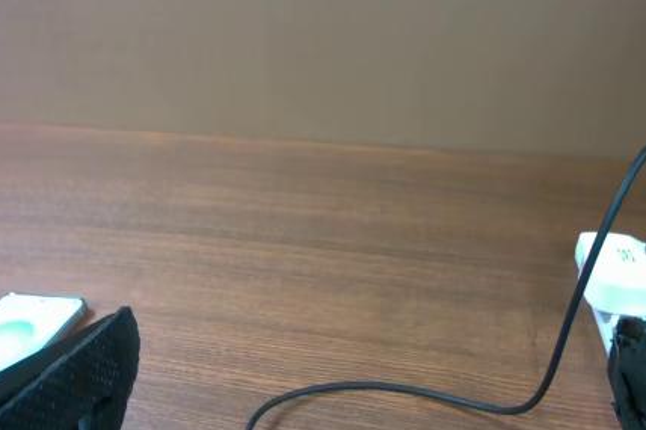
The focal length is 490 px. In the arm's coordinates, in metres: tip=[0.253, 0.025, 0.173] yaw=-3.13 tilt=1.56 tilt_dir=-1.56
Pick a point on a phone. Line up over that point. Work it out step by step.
Phone: at (26, 320)
Spot straight below the gripper: below the image
Gap right in the image ~ -0.244 m
Gap up in the image ~ 0.189 m
Image right, in the arm's axes = (cos(yaw), sin(yaw)) = (cos(-3.13), sin(-3.13)) = (-1.000, -0.012)
Image up, in the arm's axes = (-sin(yaw), cos(yaw)) = (0.012, -1.000)
Move = gap right * image right + gap up * image up = -0.244 * (-1.000, -0.012) + 0.189 * (0.012, -1.000) = (0.246, -0.186) m
New position = tip + move = (0.253, 0.025) + (0.246, -0.186) = (0.499, -0.161) m
Length of the move = sqrt(0.246**2 + (-0.186)**2) = 0.308 m
Already lined up (within 0.02 m)? 0.308 >= 0.02, so no
